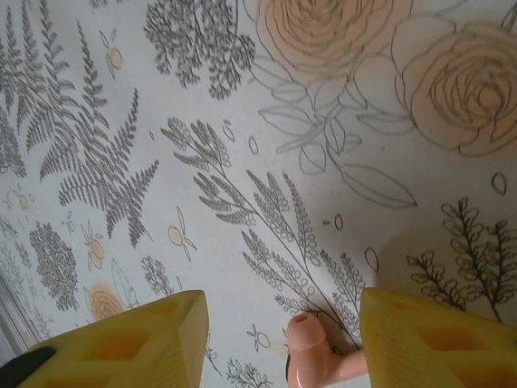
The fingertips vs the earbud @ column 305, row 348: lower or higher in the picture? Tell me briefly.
The fingertips are higher in the picture.
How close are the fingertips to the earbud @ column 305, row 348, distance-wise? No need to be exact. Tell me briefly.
Estimated at 2 cm.
